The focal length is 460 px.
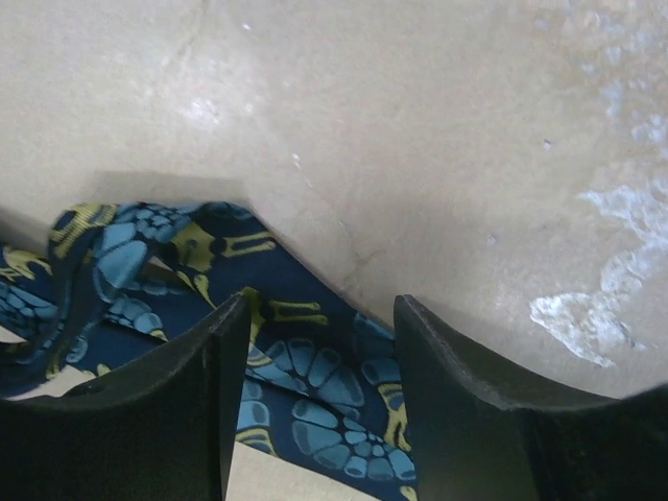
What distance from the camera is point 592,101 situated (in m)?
0.13

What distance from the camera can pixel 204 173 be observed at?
5.96 inches

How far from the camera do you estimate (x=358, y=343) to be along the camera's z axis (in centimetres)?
15.5

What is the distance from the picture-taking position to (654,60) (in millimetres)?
121

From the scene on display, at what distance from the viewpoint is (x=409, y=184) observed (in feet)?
0.46

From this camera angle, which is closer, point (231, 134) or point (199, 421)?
point (199, 421)

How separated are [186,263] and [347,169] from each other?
6.4 cm

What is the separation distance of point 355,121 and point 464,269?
5.8 cm

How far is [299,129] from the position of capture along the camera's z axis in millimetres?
142

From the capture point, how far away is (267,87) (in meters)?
0.14

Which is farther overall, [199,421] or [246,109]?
[246,109]

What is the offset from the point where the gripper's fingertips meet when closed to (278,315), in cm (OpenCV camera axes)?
(-1.5, 0.5, 0.7)

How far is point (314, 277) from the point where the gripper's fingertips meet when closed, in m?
0.01

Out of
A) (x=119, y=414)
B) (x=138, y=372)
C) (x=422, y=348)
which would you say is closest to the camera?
(x=119, y=414)

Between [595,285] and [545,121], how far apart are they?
53 millimetres

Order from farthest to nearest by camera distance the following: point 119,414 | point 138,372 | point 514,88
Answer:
1. point 514,88
2. point 138,372
3. point 119,414

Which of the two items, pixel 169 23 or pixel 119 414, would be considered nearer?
pixel 119 414

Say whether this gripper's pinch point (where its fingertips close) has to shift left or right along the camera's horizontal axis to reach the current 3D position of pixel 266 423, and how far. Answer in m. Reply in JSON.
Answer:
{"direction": "left", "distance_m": 0.021}

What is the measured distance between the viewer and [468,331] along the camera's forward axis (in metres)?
0.15

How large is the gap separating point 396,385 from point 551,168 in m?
0.09

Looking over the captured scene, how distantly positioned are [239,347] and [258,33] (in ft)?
0.30

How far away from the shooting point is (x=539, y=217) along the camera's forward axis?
13.7 cm

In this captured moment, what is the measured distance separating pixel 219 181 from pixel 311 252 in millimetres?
39

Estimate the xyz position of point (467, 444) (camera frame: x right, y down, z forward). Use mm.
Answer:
(22, 32, 74)

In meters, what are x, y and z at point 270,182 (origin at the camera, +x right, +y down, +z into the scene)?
(-0.021, -0.022, 0.148)

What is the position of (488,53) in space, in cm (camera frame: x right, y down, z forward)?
(4.3, -5.5, 12.7)

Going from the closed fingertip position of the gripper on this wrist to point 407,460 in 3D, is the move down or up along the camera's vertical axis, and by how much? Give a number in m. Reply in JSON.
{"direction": "down", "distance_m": 0.058}
